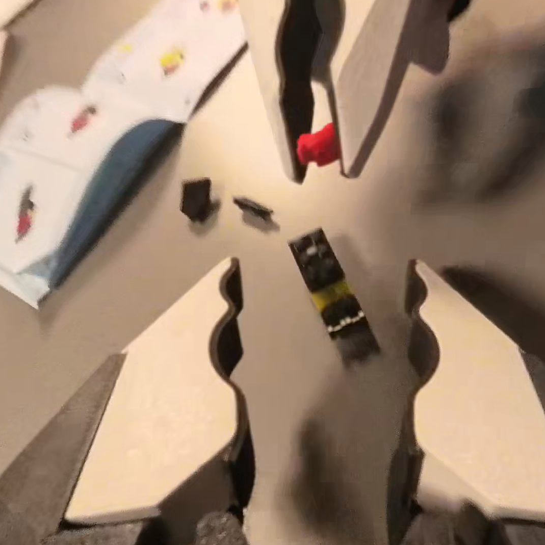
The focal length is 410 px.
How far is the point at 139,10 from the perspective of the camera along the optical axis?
1.157 ft

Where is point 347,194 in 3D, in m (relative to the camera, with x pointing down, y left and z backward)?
(-0.036, -0.038, -0.197)

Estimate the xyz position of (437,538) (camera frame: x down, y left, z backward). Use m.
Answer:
(0.038, -0.024, -0.052)

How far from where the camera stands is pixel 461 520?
6.0 cm

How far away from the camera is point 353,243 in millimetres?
182

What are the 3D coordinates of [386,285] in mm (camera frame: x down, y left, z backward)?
(6, -49, -166)

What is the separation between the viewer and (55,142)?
0.851 feet

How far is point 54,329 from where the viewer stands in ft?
0.724

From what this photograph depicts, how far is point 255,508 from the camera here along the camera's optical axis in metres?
0.143

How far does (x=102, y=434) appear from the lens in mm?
76

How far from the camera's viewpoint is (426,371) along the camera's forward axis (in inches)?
3.80

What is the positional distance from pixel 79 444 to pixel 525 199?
0.578 ft

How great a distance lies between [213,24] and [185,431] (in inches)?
11.89

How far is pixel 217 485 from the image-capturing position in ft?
0.220

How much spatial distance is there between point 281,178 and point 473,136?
0.095 meters
